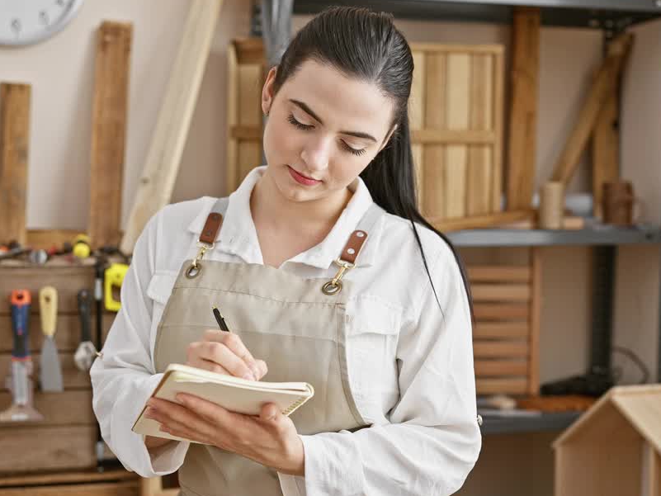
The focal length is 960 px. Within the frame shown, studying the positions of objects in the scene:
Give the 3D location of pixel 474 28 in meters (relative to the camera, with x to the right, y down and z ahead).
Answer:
(0.43, -0.65, 2.88)

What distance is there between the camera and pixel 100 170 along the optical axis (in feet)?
8.65

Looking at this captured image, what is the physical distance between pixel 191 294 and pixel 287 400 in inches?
12.1

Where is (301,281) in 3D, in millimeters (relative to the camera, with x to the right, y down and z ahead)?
(-41, 48, 1374)

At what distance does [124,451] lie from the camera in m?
1.33

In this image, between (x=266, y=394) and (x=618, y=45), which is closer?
(x=266, y=394)

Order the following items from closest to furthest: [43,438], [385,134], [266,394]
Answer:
[266,394] < [385,134] < [43,438]

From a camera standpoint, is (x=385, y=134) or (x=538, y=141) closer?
(x=385, y=134)

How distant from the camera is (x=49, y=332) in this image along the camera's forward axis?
2230 millimetres

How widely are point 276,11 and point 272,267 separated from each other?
1119 mm

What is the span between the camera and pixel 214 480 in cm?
134

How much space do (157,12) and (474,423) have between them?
5.84 ft

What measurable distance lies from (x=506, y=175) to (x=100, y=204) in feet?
3.89

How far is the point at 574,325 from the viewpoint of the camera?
9.81 ft

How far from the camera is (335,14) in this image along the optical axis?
1310 mm

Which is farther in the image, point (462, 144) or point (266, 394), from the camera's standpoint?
point (462, 144)

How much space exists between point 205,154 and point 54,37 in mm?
514

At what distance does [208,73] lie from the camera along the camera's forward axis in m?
2.74

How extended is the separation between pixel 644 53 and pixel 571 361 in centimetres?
95

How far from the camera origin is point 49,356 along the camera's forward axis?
7.34 feet

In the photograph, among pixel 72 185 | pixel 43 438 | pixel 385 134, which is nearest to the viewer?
pixel 385 134

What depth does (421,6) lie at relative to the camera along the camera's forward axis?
2.68 meters

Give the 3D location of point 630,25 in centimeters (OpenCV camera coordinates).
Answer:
(89, -66, 285)
